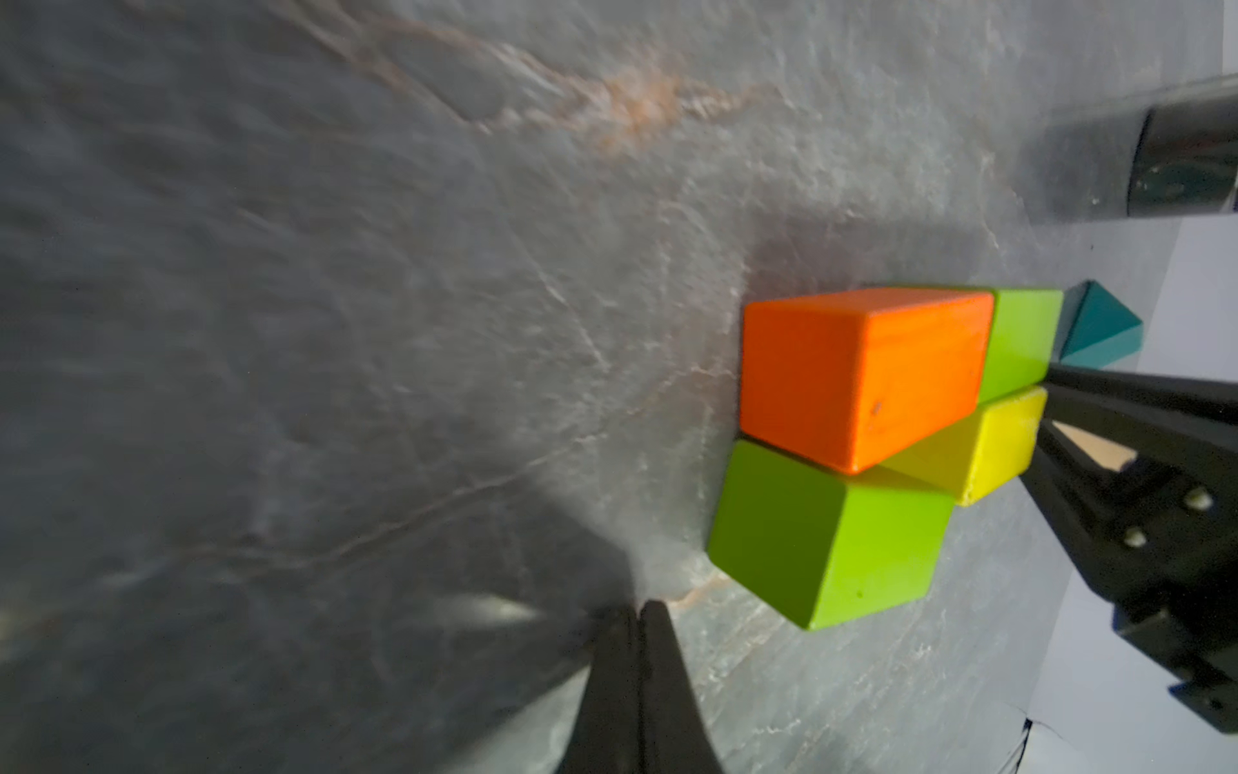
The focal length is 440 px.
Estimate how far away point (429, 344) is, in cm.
6.4
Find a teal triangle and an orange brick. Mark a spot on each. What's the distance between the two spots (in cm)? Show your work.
Teal triangle: at (1102, 320), depth ≈ 26.3 cm
Orange brick: at (861, 364), depth ≈ 7.8 cm
Difference in the image plane ≈ 25.0 cm
Depth difference = 26.3 - 7.8 = 18.5 cm
Distance = √(difference in the image plane² + depth difference²) = √(25.0² + 18.5²) = 31.1 cm
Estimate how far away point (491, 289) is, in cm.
6.8
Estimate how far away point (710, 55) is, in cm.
8.3
